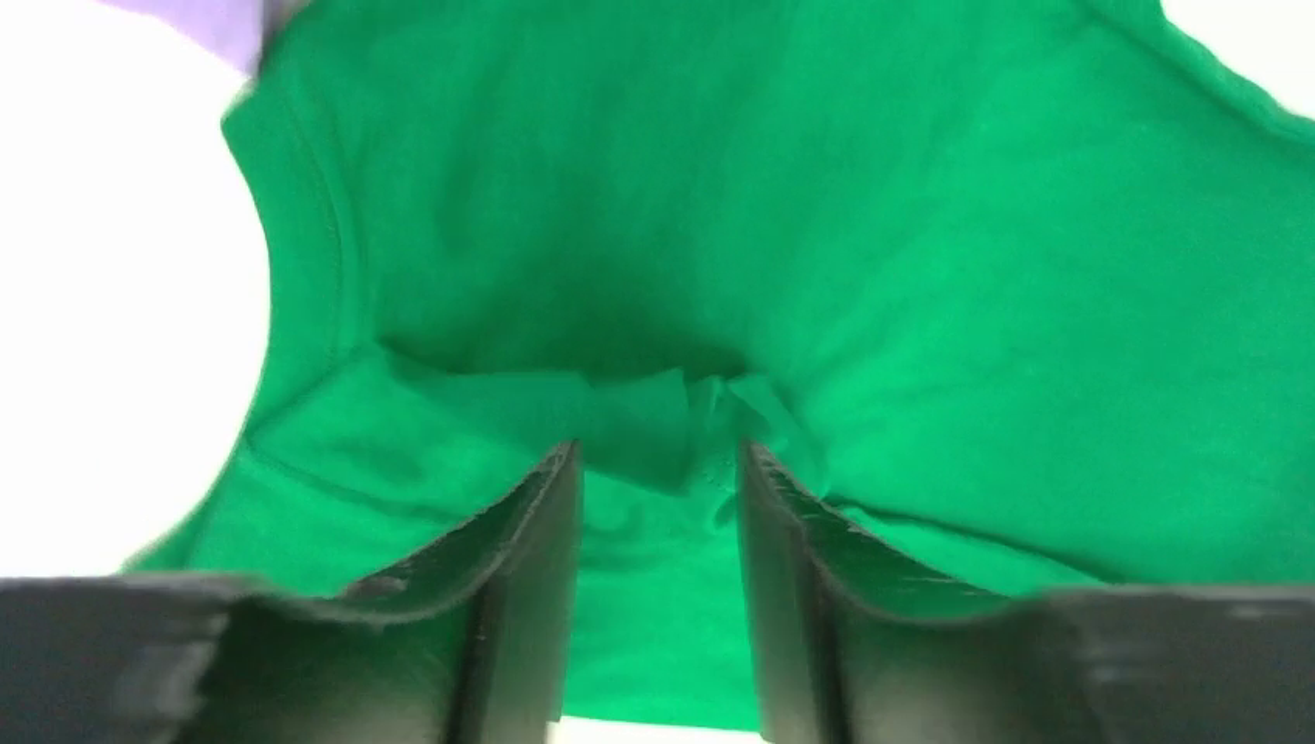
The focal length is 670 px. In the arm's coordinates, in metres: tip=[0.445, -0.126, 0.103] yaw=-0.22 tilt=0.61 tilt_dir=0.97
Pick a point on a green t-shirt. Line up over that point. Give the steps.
Green t-shirt: pixel (892, 236)
Going straight down, the gripper lands at: (597, 350)
Gap right in the image ≈ 0.109 m
Gap up in the image ≈ 0.035 m
Image right, in the arm's axes = (cos(yaw), sin(yaw)) = (cos(-0.22), sin(-0.22)) = (0.976, -0.218)
Image up, in the arm's axes = (-sin(yaw), cos(yaw)) = (0.218, 0.976)
Move = gap right × image right + gap up × image up = 0.109 × (0.976, -0.218) + 0.035 × (0.218, 0.976) = (0.114, 0.010) m
Target = tip + move = (0.445, -0.126) + (0.114, 0.010) = (0.559, -0.116) m
Distance to move = √(0.114² + 0.010²) = 0.114 m
Lined up before moving (within 0.02 m)? 0.114 ≥ 0.02, so no
